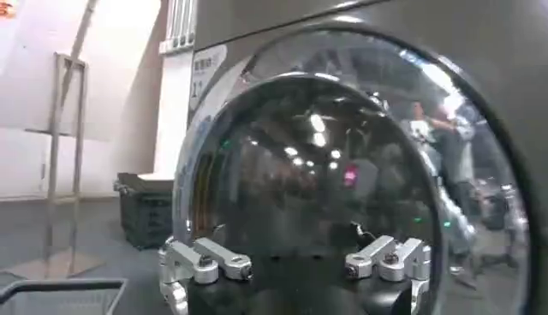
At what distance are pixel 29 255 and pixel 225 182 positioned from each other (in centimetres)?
159.5

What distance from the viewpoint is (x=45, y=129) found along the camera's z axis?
1289 mm

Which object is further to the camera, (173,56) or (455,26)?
(173,56)

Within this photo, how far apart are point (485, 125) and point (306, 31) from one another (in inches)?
10.37

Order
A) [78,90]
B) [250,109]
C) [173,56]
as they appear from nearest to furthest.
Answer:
[250,109] < [78,90] < [173,56]

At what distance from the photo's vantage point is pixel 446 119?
11.46 inches

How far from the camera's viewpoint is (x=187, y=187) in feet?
1.68

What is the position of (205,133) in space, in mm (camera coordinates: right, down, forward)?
(-123, -52, 490)

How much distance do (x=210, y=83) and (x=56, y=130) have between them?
114.5 cm

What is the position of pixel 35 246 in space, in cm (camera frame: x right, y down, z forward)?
(-138.4, 47.9, 160.5)

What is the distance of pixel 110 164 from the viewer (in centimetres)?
292.1

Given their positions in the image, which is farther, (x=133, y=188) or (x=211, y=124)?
(x=133, y=188)

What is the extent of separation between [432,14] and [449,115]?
0.402 feet

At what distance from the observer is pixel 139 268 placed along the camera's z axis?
147.0 centimetres

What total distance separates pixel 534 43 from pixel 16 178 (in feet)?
11.55

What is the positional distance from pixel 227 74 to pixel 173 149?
5.155ft

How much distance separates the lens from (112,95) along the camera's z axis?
1.51m

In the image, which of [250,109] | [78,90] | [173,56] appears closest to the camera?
[250,109]

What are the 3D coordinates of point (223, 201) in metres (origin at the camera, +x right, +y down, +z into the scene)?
(-0.104, 0.074, 0.545)

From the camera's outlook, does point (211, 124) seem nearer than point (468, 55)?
No

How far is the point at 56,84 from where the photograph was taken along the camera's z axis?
1.26 m

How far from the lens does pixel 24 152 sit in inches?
102.13

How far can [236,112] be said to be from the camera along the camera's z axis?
479 millimetres
